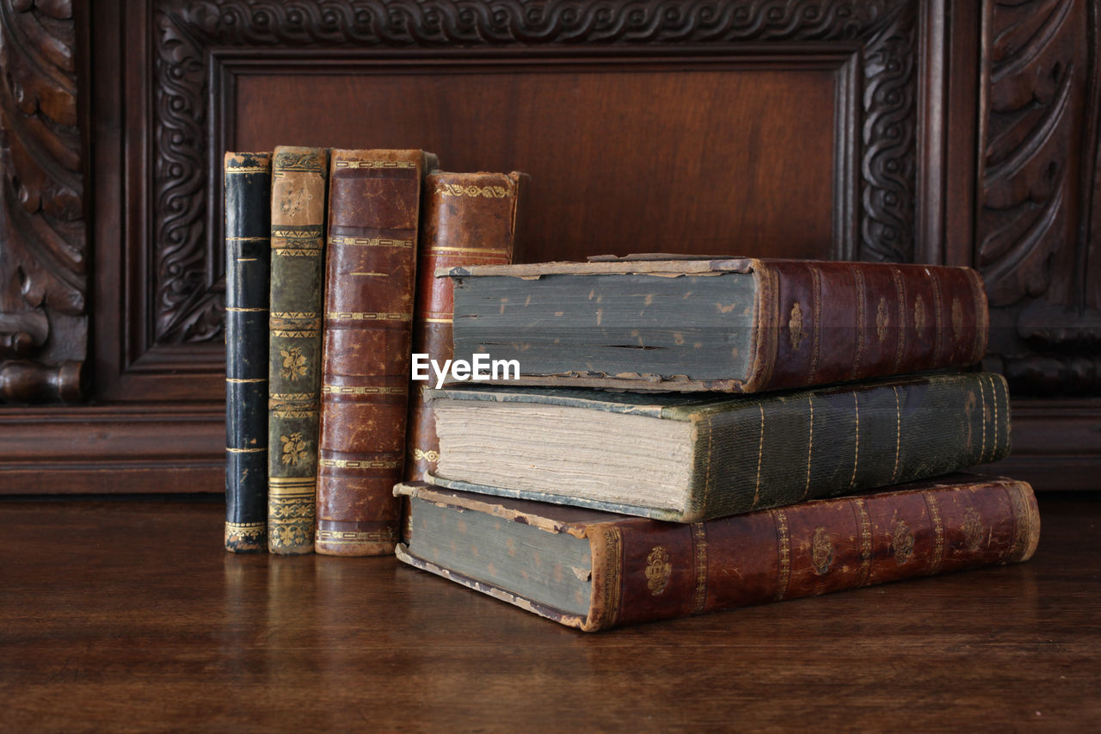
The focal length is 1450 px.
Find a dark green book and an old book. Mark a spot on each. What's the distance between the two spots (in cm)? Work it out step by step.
Dark green book: at (716, 443), depth ≈ 59.2 cm
Old book: at (711, 550), depth ≈ 60.2 cm
Difference across the image ≈ 4.5 cm
Depth difference = 60.2 − 59.2 = 1.0 cm
Straight-line distance = √(difference across the image² + depth difference²) = √(4.5² + 1.0²) = 4.6 cm
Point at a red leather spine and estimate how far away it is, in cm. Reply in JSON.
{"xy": [368, 345], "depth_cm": 69.6}
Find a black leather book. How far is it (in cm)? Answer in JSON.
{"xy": [248, 348], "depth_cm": 70.1}
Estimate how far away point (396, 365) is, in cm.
70.1
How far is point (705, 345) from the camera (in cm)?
60.8
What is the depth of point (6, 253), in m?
0.847
